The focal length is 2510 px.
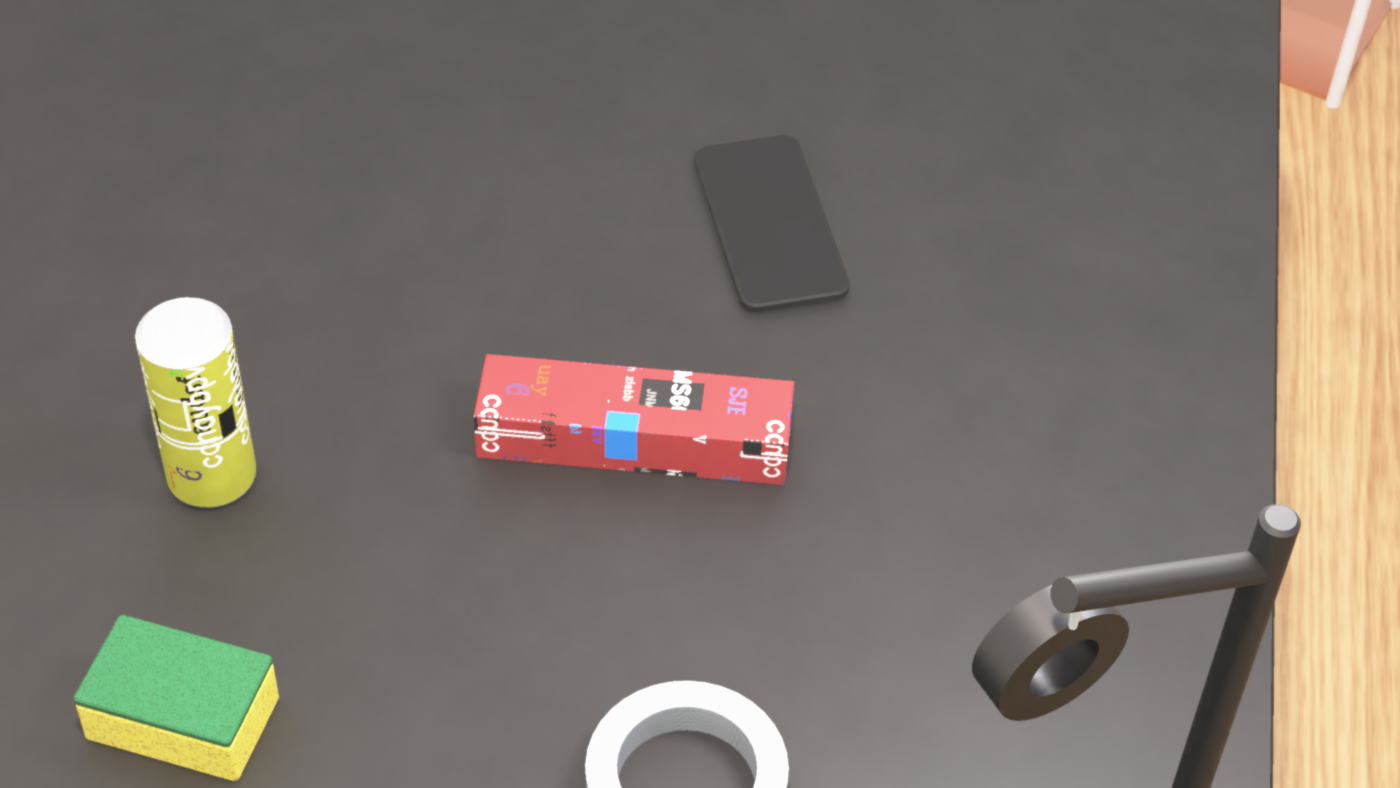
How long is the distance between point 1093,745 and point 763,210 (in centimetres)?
44.0

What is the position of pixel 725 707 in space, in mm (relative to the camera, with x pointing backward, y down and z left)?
(-1377, 172, -14)

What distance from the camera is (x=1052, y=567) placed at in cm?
147.4

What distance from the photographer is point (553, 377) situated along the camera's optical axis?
150.7 centimetres

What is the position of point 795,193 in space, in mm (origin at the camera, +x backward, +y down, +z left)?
(-1656, -132, -63)

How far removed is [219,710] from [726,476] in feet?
1.11

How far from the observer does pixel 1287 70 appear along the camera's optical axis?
2.69 meters

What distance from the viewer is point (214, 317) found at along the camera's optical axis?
55.30 inches

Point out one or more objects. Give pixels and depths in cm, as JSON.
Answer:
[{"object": "can", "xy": [197, 401], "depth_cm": 140.8}, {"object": "sponge", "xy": [177, 697], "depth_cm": 135.2}]

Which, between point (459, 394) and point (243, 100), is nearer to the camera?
point (459, 394)

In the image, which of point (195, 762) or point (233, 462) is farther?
point (233, 462)

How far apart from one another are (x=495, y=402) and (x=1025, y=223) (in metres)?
0.39

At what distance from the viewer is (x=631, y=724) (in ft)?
4.49

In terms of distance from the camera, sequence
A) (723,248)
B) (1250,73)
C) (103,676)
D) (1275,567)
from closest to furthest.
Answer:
(1275,567)
(103,676)
(723,248)
(1250,73)

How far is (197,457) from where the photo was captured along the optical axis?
144.5cm

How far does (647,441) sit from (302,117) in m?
0.39

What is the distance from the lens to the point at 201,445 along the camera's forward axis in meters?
1.44

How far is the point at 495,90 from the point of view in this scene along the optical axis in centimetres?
172.4
